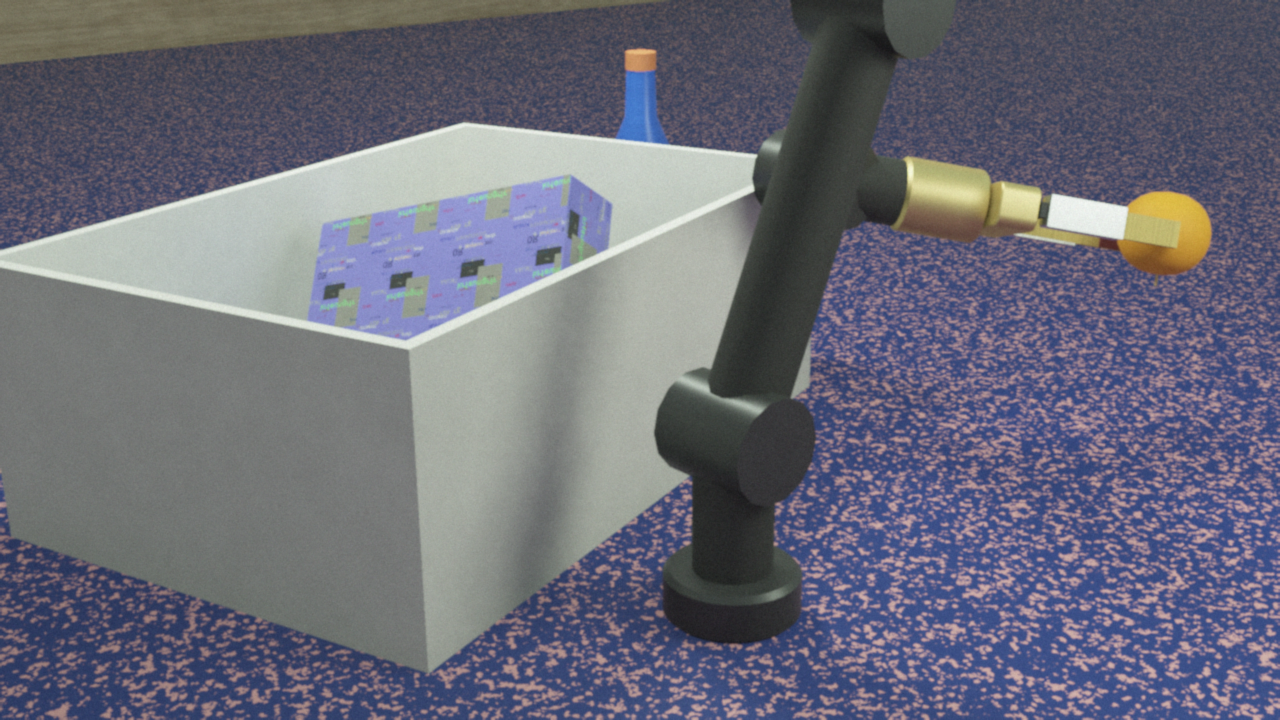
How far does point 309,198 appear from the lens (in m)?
1.360

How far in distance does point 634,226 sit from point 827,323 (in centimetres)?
27.3

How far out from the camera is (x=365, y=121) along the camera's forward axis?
2.769 meters

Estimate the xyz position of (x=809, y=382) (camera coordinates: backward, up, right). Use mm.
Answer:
(-1457, -22, 165)

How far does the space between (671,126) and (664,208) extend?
50.35 inches

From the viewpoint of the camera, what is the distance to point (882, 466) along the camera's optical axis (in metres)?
1.265

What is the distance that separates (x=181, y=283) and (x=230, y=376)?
304mm

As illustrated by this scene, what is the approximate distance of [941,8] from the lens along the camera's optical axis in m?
0.957

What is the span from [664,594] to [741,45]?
9.372 ft

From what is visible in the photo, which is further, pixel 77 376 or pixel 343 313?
pixel 343 313

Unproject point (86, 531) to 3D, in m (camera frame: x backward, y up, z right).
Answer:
(-1.098, -0.126, -0.406)

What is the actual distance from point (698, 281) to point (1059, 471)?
346mm

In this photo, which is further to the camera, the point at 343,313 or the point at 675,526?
the point at 343,313

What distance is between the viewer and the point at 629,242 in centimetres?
111.1

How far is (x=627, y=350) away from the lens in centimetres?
111.9

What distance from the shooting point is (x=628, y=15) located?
430.7 cm

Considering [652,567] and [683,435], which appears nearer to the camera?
[683,435]

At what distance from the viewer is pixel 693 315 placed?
1206mm

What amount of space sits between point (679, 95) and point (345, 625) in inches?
85.47

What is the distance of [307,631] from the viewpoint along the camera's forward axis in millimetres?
1007

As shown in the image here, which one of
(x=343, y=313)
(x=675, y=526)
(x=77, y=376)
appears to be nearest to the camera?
(x=77, y=376)

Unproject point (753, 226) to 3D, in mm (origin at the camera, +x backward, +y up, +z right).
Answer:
(-1277, 114, 97)

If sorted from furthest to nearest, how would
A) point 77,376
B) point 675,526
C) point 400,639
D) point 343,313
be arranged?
point 343,313 > point 675,526 > point 77,376 > point 400,639
